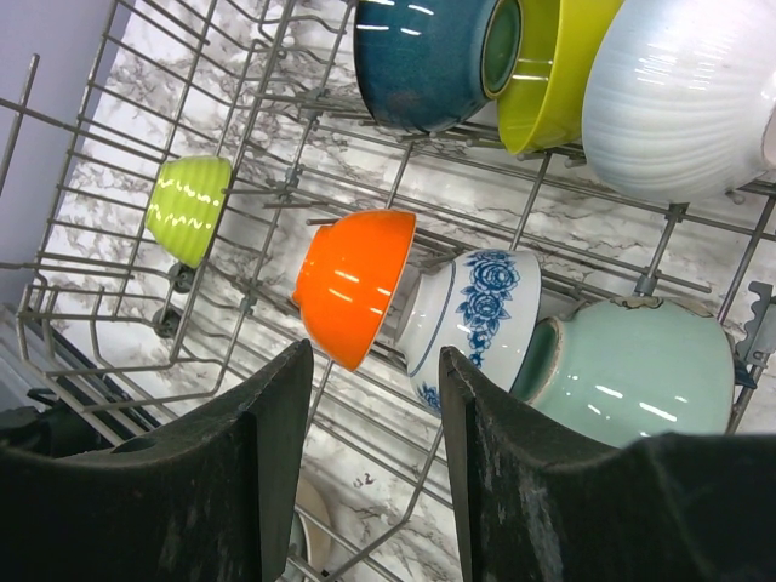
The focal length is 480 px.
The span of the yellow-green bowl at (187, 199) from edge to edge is 58 mm.
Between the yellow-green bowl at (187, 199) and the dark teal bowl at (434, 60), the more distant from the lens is the yellow-green bowl.
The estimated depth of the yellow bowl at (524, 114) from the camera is 313 mm.
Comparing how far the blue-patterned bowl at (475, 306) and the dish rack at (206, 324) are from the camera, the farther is the dish rack.
